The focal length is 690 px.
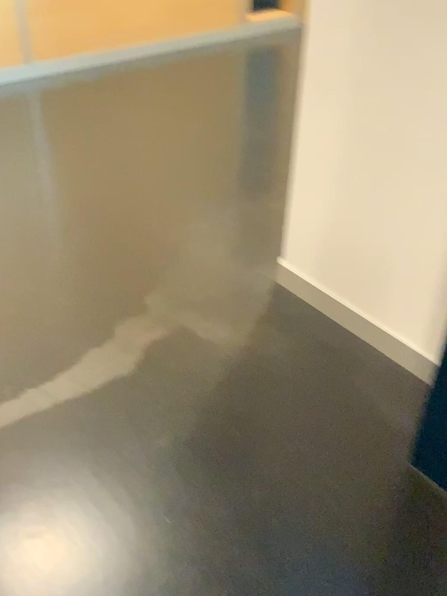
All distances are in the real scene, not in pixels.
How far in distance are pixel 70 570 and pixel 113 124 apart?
8.92 ft

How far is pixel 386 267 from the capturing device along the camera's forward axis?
2040mm

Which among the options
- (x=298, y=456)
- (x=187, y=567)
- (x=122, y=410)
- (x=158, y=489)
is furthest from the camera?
(x=122, y=410)

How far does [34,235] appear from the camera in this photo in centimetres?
270

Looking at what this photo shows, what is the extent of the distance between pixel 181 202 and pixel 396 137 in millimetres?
1286

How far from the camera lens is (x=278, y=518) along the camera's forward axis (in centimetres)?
161

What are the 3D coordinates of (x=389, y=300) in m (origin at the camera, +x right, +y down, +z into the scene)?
(0.49, 0.01, 2.07)

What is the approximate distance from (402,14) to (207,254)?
3.78ft

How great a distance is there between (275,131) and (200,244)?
1.19 meters

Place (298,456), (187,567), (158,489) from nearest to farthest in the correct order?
1. (187,567)
2. (158,489)
3. (298,456)

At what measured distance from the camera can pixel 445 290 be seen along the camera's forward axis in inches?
73.9

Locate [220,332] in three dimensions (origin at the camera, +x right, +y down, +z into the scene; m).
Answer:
(-0.01, 0.11, 2.21)

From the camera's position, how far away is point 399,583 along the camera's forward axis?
1.48 m

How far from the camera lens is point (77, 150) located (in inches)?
134

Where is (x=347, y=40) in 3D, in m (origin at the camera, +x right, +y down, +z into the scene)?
(0.33, -0.68, 1.88)

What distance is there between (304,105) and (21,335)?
111cm

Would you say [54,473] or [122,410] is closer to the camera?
[54,473]

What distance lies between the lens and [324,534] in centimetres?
158

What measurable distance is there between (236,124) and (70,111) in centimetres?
93

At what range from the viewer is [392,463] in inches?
69.7

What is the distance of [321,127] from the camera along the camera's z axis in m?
2.06

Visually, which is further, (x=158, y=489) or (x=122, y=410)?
(x=122, y=410)
